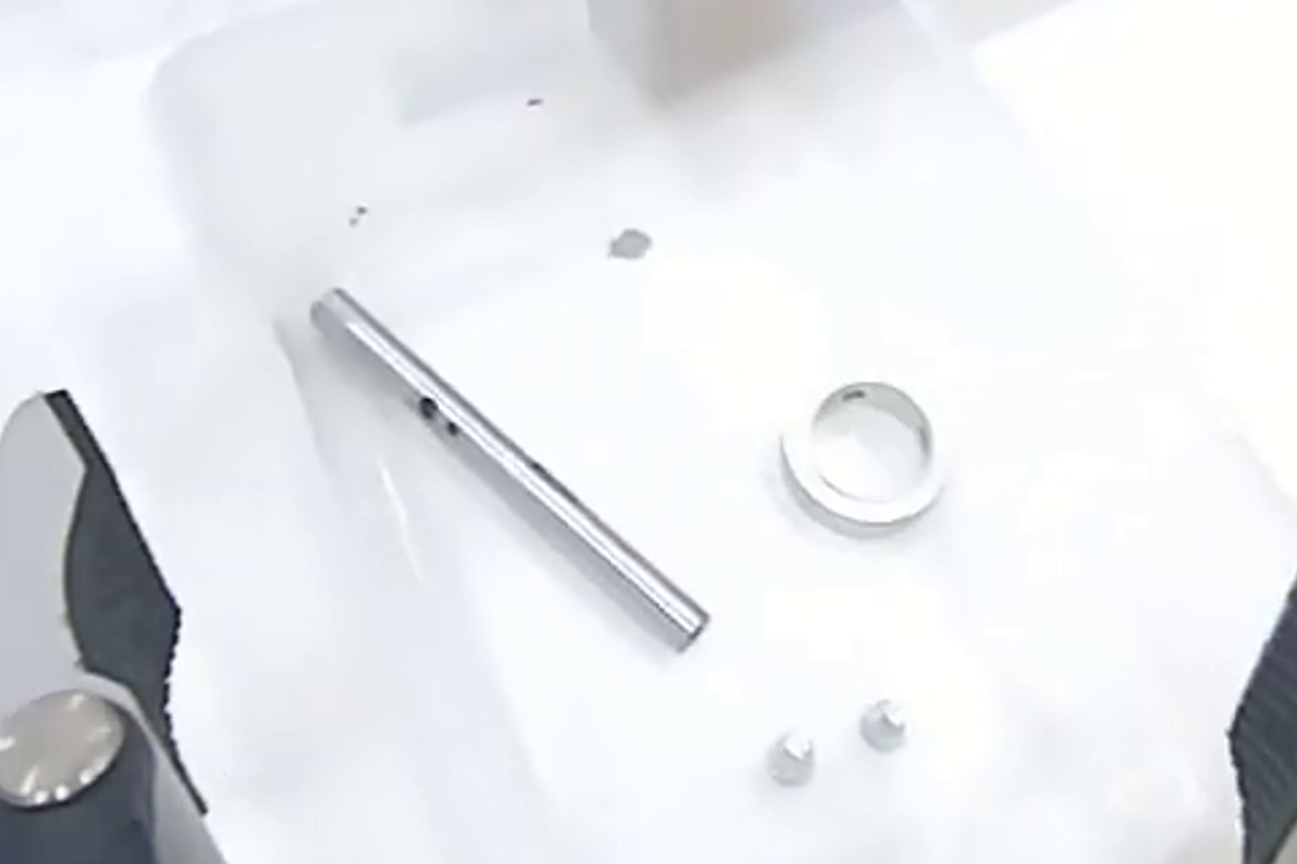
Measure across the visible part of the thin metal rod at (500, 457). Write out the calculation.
Physical size ≈ 14.8 cm
Edge pixels: (321, 298), (699, 634)
Apparent size = √((699 - 321)² + (634 - 298)²) = 506 px
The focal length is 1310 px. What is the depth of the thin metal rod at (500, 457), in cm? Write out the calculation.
Distance from the camera = focal length × physical size / apparent size = 1310 × 14.8 / 506 = 38.3 cm
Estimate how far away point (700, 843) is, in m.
0.334
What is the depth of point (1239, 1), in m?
0.500
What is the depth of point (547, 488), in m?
0.364
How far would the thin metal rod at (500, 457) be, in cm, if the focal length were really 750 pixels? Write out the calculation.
Distance from the camera = focal length × physical size / apparent size = 750 × 14.8 / 506 = 21.9 cm
